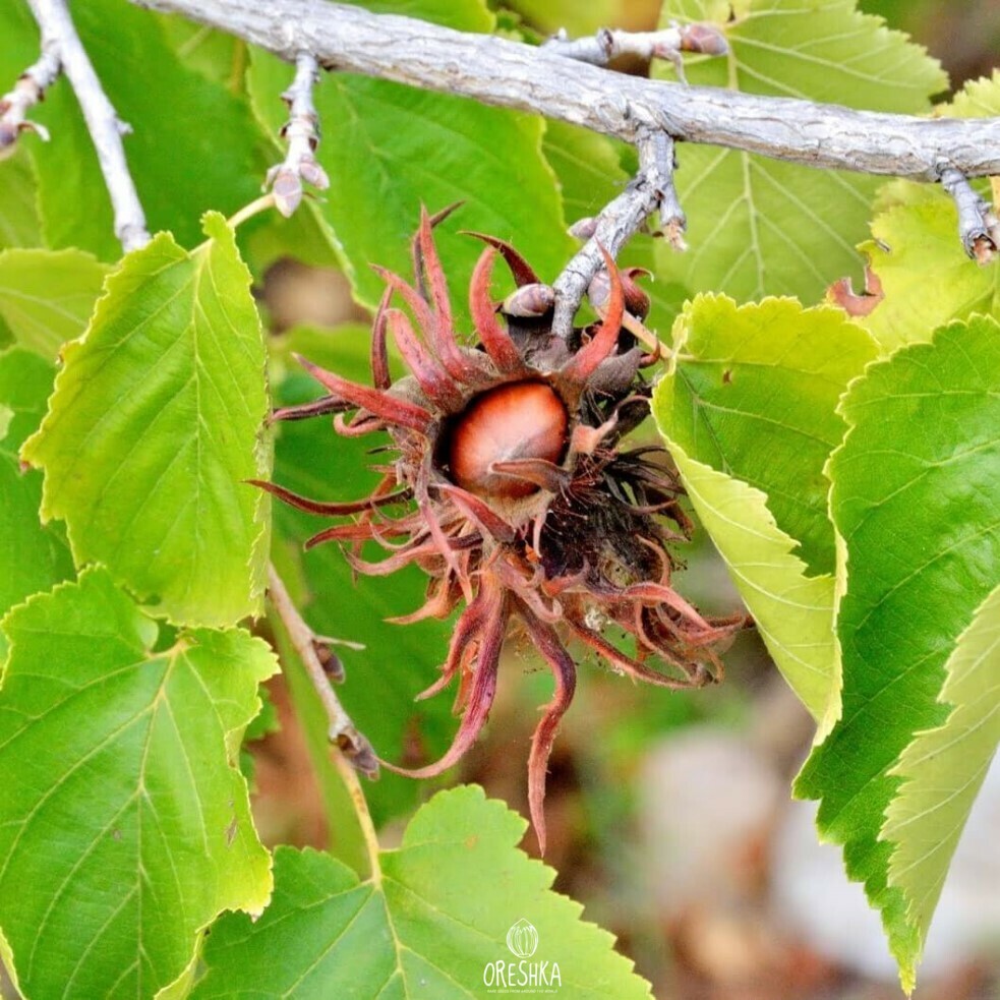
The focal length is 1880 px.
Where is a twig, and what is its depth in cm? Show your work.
Location: (322, 678)
Edge pixels: (268, 568), (371, 777)
Apparent size = √((371 − 268)² + (777 − 568)²) = 233 px
True size ≈ 3.4 cm
Distance = focal length × true size / apparent size = 1880 × 3.4 / 233 = 27.4 cm
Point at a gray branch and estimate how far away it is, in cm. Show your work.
Location: (622, 223)
Edge pixels: (552, 327), (672, 139)
Apparent size = √((672 − 552)² + (327 − 139)²) = 223 px
True size ≈ 2.7 cm
Distance = focal length × true size / apparent size = 1880 × 2.7 / 223 = 22.8 cm
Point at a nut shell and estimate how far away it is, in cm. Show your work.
Location: (507, 437)
Edge pixels: (456, 482), (556, 393)
Apparent size = √((556 − 456)² + (482 − 393)²) = 134 px
True size ≈ 1.5 cm
Distance = focal length × true size / apparent size = 1880 × 1.5 / 134 = 21.0 cm
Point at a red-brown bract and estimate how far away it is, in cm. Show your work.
Location: (518, 492)
Edge pixels: (421, 218), (543, 848)
Apparent size = √((543 − 421)² + (848 − 218)²) = 642 px
True size ≈ 7.3 cm
Distance = focal length × true size / apparent size = 1880 × 7.3 / 642 = 21.4 cm
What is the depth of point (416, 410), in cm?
21.1
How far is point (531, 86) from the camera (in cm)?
25.1
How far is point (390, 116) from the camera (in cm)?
30.2
